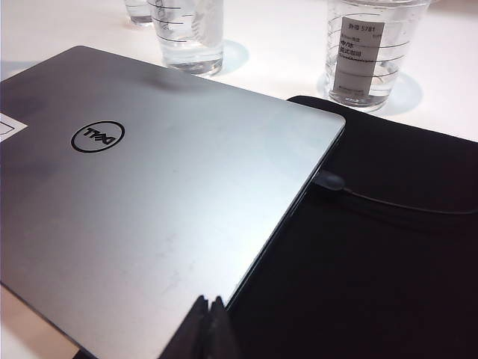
How far ahead of your fingertips is the laptop at pixel (x=149, y=187), counting only the way the gripper faces? [centimeters] A rough figure will do. Leave out the unit.
12

If you want to line up with the laptop at pixel (x=149, y=187), is it a left or a right move?
left

